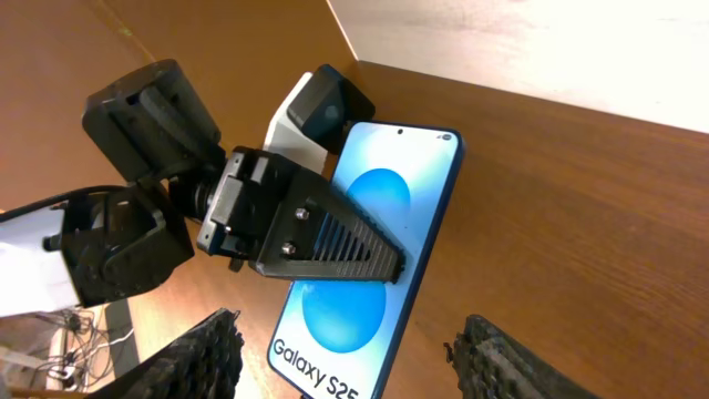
Q: how far ahead along the gripper direction is the phone
Report lengths in centimeters. Return JSON.
A: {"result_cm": 7.0}
